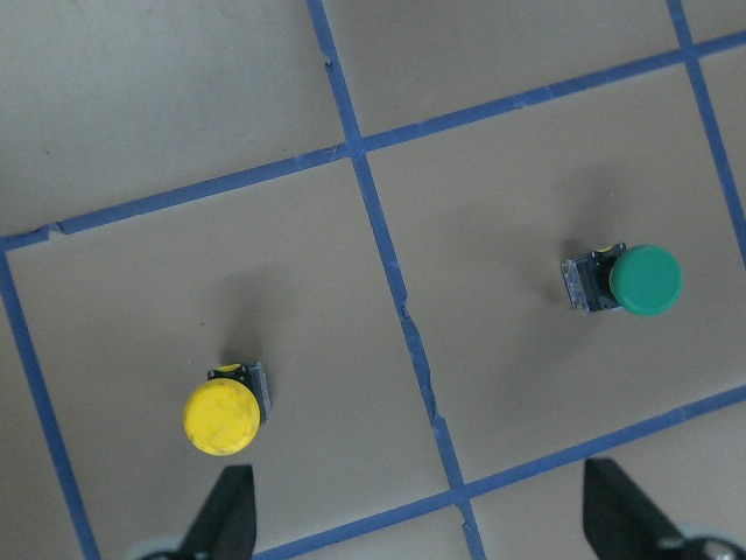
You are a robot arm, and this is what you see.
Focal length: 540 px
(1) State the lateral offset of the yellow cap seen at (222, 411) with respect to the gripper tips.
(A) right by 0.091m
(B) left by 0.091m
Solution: B
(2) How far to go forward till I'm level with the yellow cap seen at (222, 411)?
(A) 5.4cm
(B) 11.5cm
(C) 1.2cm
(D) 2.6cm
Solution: B
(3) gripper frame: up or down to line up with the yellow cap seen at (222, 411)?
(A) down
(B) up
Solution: A
